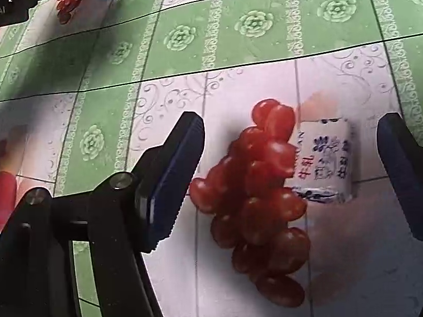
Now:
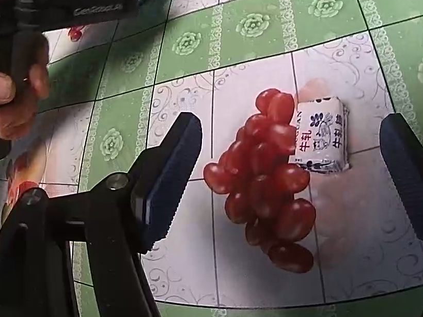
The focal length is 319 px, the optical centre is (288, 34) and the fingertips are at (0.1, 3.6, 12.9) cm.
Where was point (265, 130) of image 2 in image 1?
[260, 146]
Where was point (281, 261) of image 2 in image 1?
[270, 293]
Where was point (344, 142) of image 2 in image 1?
[350, 171]
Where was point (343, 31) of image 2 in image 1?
[355, 40]
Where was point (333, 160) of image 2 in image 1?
[337, 192]
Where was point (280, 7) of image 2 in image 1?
[286, 6]
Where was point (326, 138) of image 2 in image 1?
[331, 166]
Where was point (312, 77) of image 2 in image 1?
[317, 89]
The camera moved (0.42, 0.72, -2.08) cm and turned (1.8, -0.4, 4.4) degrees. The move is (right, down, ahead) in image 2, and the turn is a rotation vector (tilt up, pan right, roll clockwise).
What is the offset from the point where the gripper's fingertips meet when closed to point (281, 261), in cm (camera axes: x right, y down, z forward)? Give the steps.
Match in image 1: (270, 293)
Lens distortion: too large to triangulate
Depth ≈ 11.3 cm
Right of the camera ≈ -0.3 cm
Down from the camera ≈ 9.8 cm
Offset = (right, down, depth) − fingertips = (-0.3, 9.8, 11.3) − (0.1, 3.6, 12.9) = (-0.4, 6.2, -1.6) cm
Between the fingers? no
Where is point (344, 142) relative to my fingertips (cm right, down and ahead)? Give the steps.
Match in image 1: (350, 171)
Lens distortion: too large to triangulate
Depth ≈ 13.5 cm
Right of the camera ≈ 2.5 cm
Down from the camera ≈ 4.8 cm
Offset = (right, down, depth) − fingertips = (2.5, 4.8, 13.5) − (0.1, 3.6, 12.9) = (2.4, 1.2, 0.6) cm
Between the fingers? maybe
